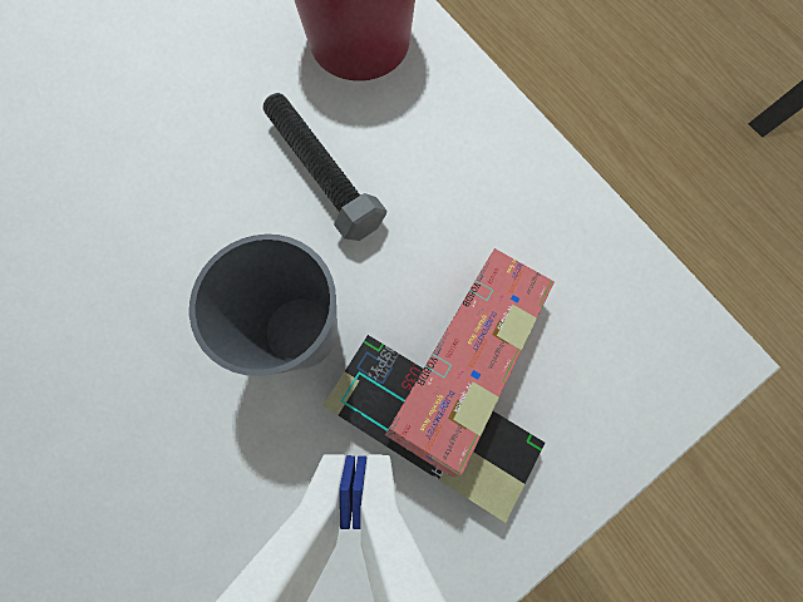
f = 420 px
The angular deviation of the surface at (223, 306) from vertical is 8°.
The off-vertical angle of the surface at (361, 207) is 89°.
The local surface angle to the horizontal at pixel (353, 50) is 86°.
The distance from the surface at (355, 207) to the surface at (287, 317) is 0.087 metres.
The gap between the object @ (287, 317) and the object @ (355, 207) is 0.041 metres.
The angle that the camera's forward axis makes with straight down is 14°.
